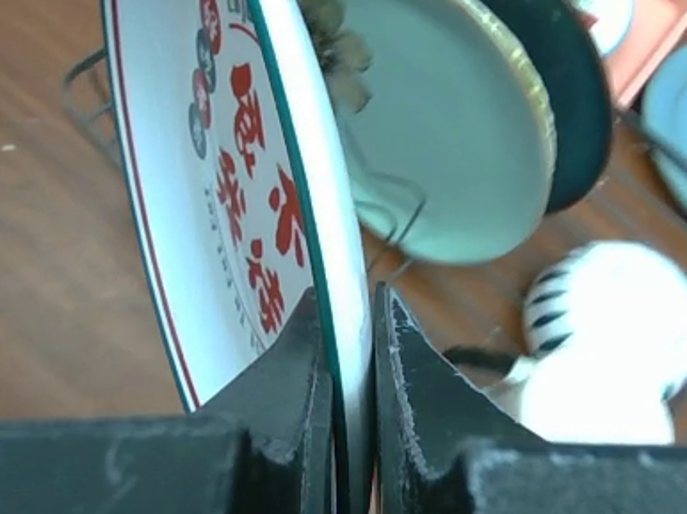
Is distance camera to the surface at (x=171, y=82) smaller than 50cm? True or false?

true

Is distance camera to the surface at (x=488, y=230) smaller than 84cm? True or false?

true

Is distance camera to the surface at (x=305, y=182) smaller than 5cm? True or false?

false

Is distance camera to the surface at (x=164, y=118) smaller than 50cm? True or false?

true

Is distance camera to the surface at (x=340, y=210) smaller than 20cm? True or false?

true

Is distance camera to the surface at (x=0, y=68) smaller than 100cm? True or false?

true

